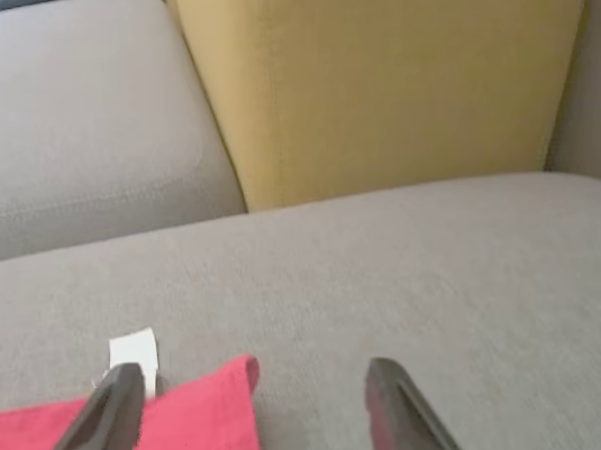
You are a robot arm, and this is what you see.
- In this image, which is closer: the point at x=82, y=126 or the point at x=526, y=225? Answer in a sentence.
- I'd say the point at x=526, y=225.
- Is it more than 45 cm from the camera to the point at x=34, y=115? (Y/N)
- Y.
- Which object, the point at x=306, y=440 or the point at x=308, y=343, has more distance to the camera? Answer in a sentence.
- It would be the point at x=308, y=343.
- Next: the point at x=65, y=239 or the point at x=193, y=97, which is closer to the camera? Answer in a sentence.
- The point at x=65, y=239 is nearer the lens.
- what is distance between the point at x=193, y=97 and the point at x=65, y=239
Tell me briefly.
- Around 32 cm, point to point.
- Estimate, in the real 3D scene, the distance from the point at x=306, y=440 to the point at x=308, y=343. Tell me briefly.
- Estimated: 6 cm.
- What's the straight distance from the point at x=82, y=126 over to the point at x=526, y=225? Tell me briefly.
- Approximately 50 cm.
